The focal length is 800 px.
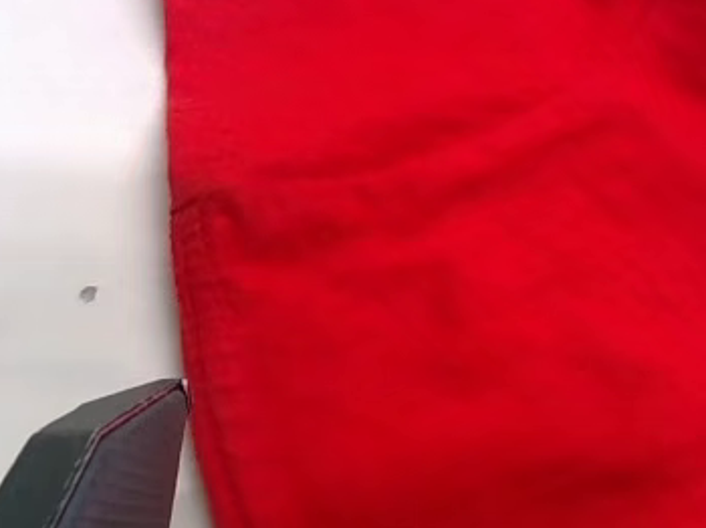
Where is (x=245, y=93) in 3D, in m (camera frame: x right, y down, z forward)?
(-0.020, -0.032, 0.153)

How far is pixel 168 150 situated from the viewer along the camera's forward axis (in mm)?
142

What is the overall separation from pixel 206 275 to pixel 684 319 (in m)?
0.08

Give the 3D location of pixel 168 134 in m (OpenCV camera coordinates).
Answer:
(-0.033, -0.023, 0.144)

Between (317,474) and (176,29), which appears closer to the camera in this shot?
(317,474)

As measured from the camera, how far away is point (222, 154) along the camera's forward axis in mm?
139

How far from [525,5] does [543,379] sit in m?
0.10

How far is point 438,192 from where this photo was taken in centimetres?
14.3

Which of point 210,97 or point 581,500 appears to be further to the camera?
point 210,97

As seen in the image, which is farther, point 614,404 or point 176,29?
point 176,29

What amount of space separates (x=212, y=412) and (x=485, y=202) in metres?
0.06

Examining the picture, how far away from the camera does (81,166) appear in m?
0.14

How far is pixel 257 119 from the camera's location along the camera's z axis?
0.15m

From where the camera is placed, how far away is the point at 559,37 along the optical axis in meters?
0.18

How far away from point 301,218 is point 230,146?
0.02 meters

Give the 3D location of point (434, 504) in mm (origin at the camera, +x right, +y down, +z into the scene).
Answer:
(11, 33, 105)

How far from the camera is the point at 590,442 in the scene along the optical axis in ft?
0.36

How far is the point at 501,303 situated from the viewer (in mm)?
130

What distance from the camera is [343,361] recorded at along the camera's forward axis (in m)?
0.12

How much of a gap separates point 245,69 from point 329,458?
0.279 feet

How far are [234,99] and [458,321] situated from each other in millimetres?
60
